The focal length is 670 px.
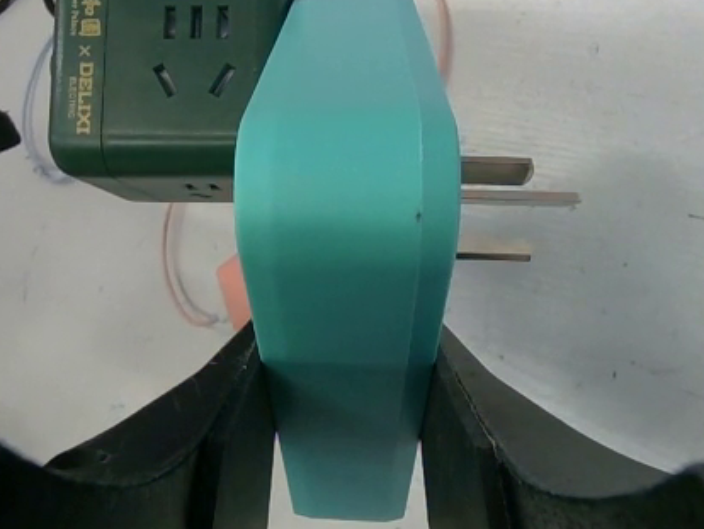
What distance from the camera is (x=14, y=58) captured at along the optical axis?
22.08 inches

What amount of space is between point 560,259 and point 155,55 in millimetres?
180

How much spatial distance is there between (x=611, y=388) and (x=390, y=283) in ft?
0.602

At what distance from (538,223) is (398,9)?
0.495 ft

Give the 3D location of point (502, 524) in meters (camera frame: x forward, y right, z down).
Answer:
(0.064, 0.014, 0.025)

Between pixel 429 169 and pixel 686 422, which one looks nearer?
pixel 429 169

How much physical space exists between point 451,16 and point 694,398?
197 millimetres

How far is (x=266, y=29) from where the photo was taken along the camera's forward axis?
0.504 ft

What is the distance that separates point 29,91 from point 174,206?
8.73 inches

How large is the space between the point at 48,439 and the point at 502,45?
1.297 ft

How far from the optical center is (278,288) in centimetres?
10.1

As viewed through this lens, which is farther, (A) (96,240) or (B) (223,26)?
(A) (96,240)

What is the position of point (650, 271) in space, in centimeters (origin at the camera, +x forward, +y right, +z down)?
(24.9, 11.2, 0.3)

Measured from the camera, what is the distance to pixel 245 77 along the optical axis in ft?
0.500

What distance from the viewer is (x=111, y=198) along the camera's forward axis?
0.456m

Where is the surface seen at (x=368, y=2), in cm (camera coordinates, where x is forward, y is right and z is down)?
(15.2, 0.4, -6.0)

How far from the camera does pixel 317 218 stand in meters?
0.094

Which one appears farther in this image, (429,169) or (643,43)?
(643,43)

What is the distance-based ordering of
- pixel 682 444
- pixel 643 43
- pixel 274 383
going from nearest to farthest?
1. pixel 274 383
2. pixel 682 444
3. pixel 643 43

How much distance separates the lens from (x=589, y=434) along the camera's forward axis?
0.256 meters

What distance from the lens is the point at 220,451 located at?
8.3cm

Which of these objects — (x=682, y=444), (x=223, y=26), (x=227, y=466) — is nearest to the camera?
(x=227, y=466)

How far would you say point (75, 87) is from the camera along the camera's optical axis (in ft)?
0.508
